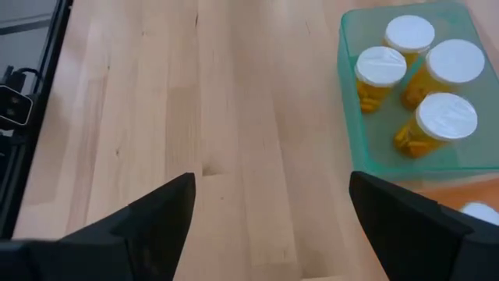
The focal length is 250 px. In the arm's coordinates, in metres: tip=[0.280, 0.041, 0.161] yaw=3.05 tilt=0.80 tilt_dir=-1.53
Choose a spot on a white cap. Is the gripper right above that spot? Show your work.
White cap: at (446, 113)
Spot straight below the gripper: (281, 227)
Offset right in the image ≈ 0.146 m
Offset up in the image ≈ 0.083 m
Image right, in the arm's axes = (cos(yaw), sin(yaw)) = (cos(3.05), sin(3.05)) = (-0.996, 0.091)
Image up, in the arm's axes = (-sin(yaw), cos(yaw)) = (-0.091, -0.996)
Move = offset right × image right + offset up × image up = 0.146 × (-0.996, 0.091) + 0.083 × (-0.091, -0.996) = (-0.153, -0.069) m
Goal = tip + move = (0.280, 0.041) + (-0.153, -0.069) = (0.127, -0.028) m
Distance to move = √((-0.153)² + (-0.069)²) = 0.168 m
Lined up (within 0.02 m)? 0.168 ≥ 0.02, so no
